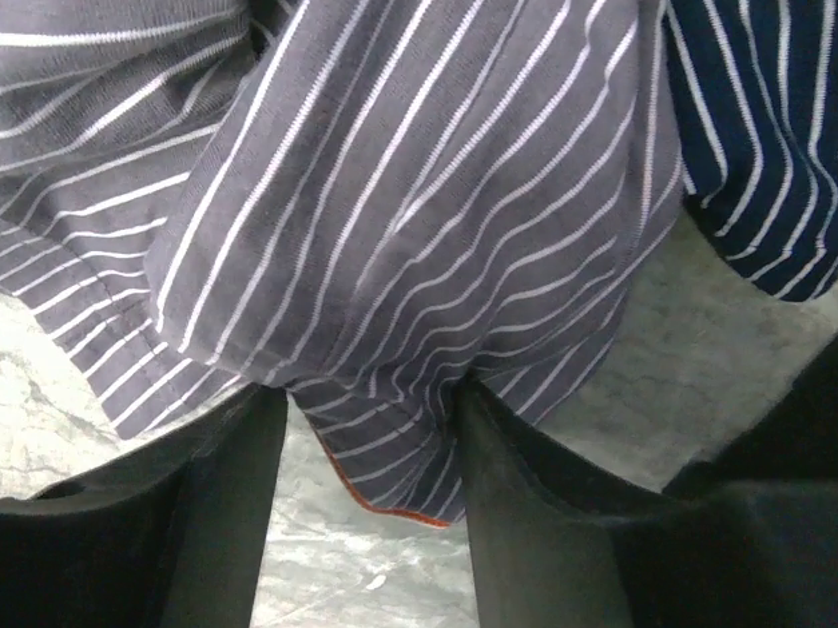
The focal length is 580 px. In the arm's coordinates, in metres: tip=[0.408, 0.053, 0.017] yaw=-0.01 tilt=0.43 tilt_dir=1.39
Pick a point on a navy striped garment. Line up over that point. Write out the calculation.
Navy striped garment: pixel (810, 71)
Spot straight below the gripper: (367, 385)
Gap right in the image ~ 0.079 m
Gap up in the image ~ 0.075 m
Image right, in the arm's axes = (cos(yaw), sin(yaw)) = (cos(-0.01), sin(-0.01)) = (1.000, -0.010)
Image up, in the arm's axes = (-sin(yaw), cos(yaw)) = (0.010, 1.000)
Move = gap right * image right + gap up * image up = 0.079 * (1.000, -0.010) + 0.075 * (0.010, 1.000) = (0.080, 0.074) m
Goal = tip + move = (0.408, 0.053) + (0.080, 0.074) = (0.488, 0.127) m
Distance to move = sqrt(0.080**2 + 0.074**2) = 0.109 m
Lined up to begin with (within 0.02 m)? 0.109 >= 0.02, so no
